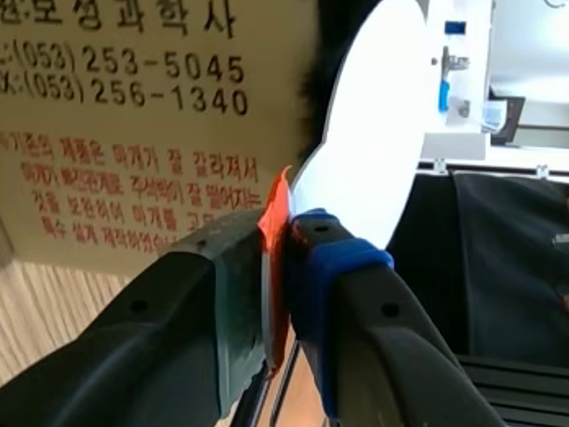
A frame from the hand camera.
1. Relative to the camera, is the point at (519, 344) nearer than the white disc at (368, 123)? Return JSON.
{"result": false}
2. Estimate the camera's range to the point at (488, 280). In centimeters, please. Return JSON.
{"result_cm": 99.2}
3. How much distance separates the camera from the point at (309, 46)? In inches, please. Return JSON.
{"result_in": 5.2}
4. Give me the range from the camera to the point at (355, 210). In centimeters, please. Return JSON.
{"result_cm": 16.1}
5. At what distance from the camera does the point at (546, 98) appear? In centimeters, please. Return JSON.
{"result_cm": 295.4}
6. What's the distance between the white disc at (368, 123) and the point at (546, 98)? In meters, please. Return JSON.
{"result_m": 3.102}
